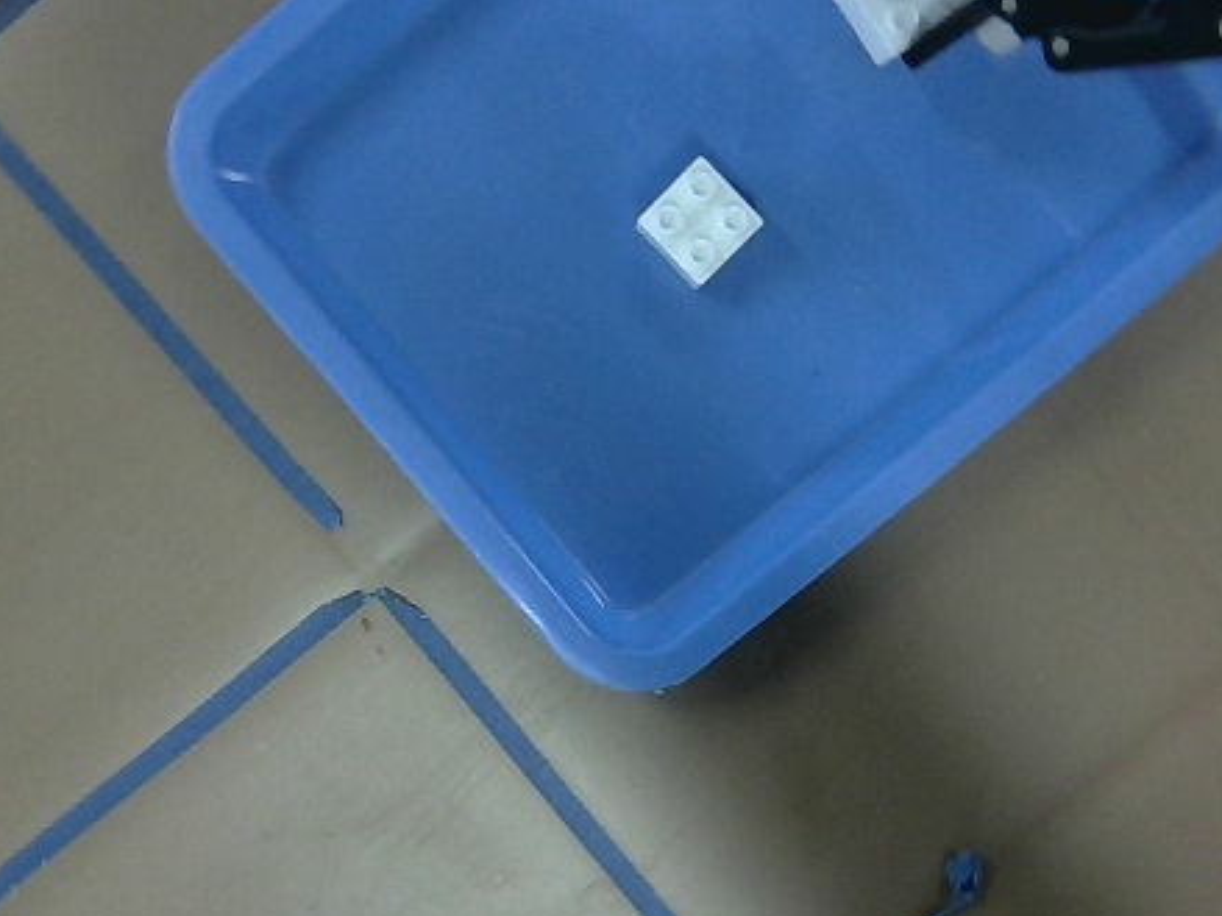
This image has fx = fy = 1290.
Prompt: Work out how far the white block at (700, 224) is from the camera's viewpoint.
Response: 0.457 meters

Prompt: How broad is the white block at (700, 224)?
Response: 0.034 meters

